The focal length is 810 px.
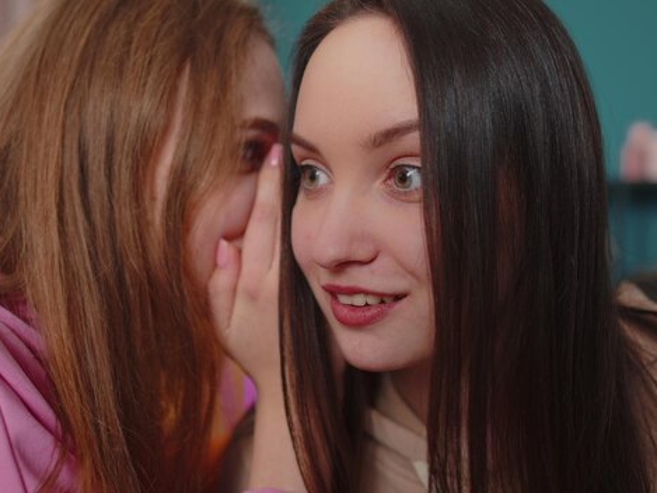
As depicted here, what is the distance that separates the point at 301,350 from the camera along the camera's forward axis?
889 mm

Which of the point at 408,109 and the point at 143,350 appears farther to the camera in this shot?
the point at 143,350

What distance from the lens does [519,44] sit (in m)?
0.70

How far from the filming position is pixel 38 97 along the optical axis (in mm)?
898

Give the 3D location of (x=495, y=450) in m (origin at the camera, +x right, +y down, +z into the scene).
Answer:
(0.16, 0.19, 0.78)

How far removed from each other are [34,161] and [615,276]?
0.64 meters

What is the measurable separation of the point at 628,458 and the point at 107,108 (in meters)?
0.64

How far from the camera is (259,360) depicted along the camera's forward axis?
93cm

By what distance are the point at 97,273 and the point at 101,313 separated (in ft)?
0.15

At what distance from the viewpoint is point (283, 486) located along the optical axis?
86cm

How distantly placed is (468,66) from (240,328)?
428 millimetres

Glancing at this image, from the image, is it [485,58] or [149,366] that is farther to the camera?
[149,366]

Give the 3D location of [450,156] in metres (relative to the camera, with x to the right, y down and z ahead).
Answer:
(0.10, -0.07, 0.66)

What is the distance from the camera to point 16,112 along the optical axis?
0.91m

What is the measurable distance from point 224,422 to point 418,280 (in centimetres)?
65

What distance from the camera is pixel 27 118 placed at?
2.94 ft

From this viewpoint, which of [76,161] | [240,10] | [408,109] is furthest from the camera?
[240,10]

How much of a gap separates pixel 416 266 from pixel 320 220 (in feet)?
0.34

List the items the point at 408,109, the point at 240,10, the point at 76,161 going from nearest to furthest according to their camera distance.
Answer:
the point at 408,109 < the point at 76,161 < the point at 240,10

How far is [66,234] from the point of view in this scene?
2.80 feet

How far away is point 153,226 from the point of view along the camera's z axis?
0.90 metres

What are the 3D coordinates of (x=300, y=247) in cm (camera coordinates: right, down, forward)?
(-3, 0, 78)
